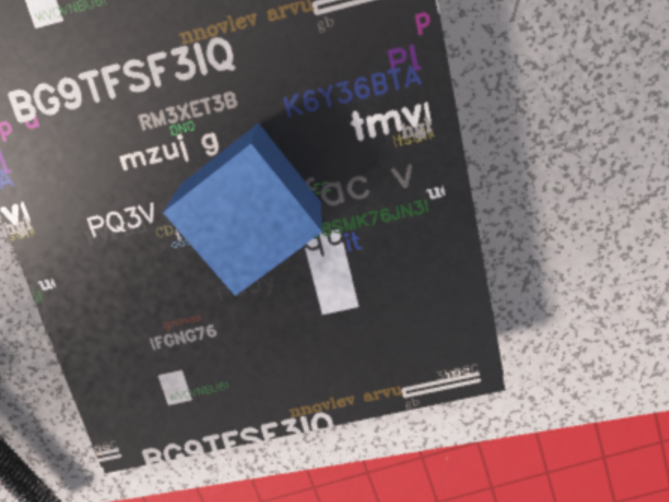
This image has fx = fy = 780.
line length the book at (157, 89) to the block at (245, 211) - 5 centimeters.
the block at (245, 211) compared to point (606, 117), nearer - The block at (245, 211).
point (107, 484) distance from point (167, 256) - 12 centimeters.
the book at (157, 89) distance to camera - 22 centimeters.
